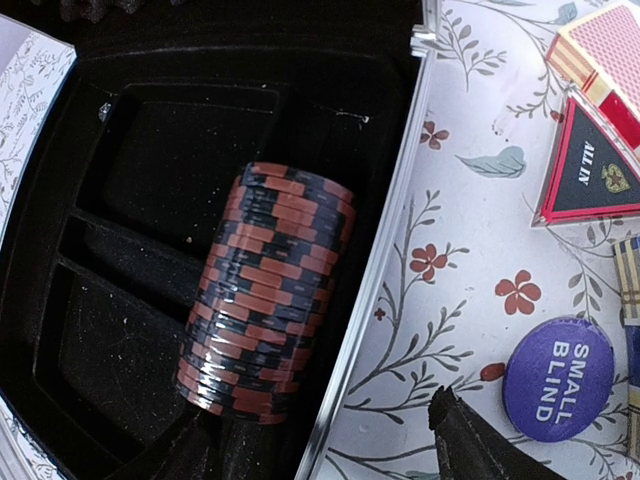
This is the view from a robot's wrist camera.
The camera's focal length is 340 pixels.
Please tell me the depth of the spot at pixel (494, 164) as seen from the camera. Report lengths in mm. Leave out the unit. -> 117
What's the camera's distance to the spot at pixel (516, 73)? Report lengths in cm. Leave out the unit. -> 12.2
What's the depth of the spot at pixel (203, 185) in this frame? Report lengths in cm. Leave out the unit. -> 13.0
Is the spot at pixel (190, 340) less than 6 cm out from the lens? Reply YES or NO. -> NO
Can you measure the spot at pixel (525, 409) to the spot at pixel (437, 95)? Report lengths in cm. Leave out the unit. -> 12.6
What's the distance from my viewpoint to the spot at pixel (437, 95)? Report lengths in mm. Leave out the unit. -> 128
